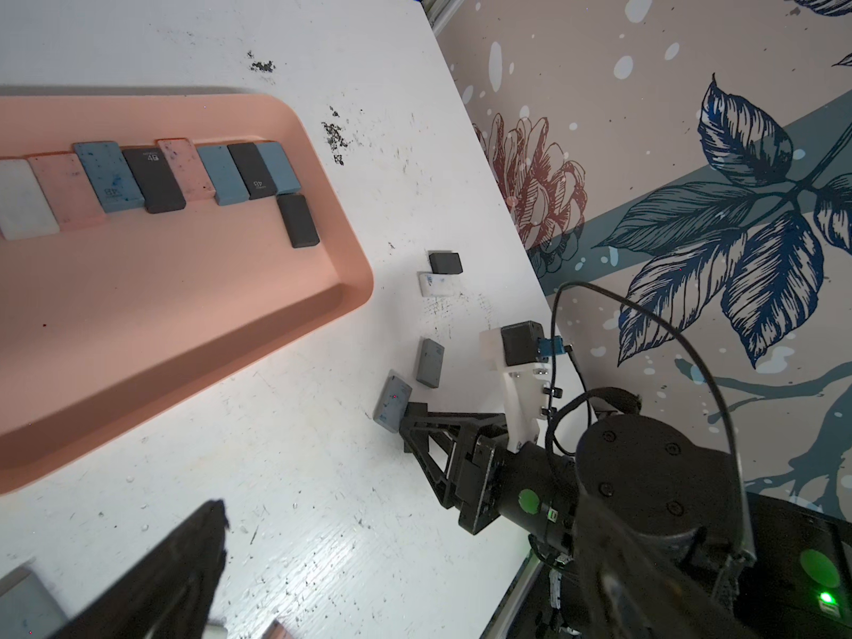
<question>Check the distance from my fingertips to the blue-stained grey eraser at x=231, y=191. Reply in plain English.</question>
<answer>The gap from the gripper tips to the blue-stained grey eraser at x=231, y=191 is around 27.8 cm.</answer>
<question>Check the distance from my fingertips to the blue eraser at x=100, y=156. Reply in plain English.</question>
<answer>The gap from the gripper tips to the blue eraser at x=100, y=156 is around 29.2 cm.</answer>
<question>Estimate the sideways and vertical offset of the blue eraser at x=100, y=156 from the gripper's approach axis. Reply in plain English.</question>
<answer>In gripper coordinates, pointing the fingers straight at the blue eraser at x=100, y=156 calls for a shift of 20.2 cm left and 6.7 cm up.</answer>
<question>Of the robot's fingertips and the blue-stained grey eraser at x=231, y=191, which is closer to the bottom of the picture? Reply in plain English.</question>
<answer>The robot's fingertips are nearer the bottom of the picture than the blue-stained grey eraser at x=231, y=191.</answer>
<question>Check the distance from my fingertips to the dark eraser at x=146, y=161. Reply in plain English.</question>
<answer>The gap from the gripper tips to the dark eraser at x=146, y=161 is around 28.9 cm.</answer>
